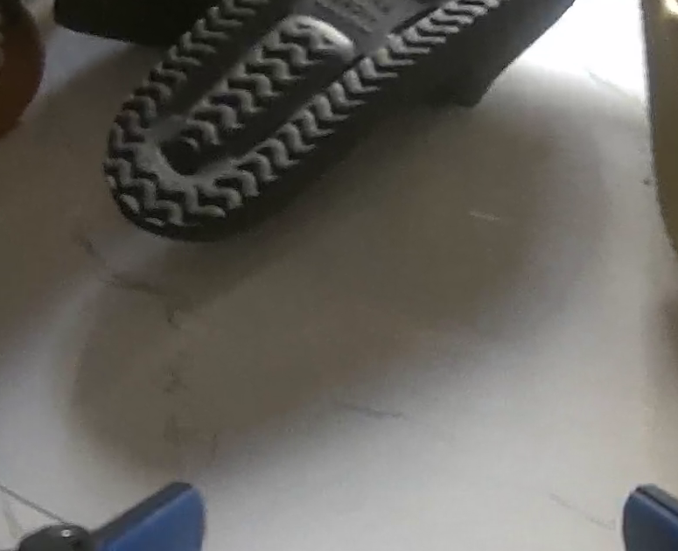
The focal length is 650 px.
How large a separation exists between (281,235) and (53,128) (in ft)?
0.508

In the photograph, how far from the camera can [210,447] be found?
23.9 cm

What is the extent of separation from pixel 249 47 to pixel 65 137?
124 mm

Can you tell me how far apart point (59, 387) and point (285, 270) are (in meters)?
0.109

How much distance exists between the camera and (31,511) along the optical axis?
229 mm

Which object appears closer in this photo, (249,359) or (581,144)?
(249,359)

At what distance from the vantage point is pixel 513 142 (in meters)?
0.304

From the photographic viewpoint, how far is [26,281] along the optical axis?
282 mm

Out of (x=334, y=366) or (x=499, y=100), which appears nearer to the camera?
(x=334, y=366)

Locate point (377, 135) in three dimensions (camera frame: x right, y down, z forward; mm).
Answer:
(18, -68, 310)

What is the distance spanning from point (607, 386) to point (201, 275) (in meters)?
0.175

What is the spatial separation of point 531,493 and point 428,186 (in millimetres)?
143

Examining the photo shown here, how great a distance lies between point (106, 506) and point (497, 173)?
22.3 cm

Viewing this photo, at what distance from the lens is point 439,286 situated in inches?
10.55

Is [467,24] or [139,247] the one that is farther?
[139,247]

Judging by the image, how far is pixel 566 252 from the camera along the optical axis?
27.3 centimetres

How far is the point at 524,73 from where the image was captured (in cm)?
32.8

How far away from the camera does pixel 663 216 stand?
0.267 m

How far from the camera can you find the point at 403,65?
0.244 meters

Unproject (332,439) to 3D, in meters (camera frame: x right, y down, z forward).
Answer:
(-0.003, 0.061, 0.238)

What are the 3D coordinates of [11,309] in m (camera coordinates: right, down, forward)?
(-0.152, 0.012, 0.275)
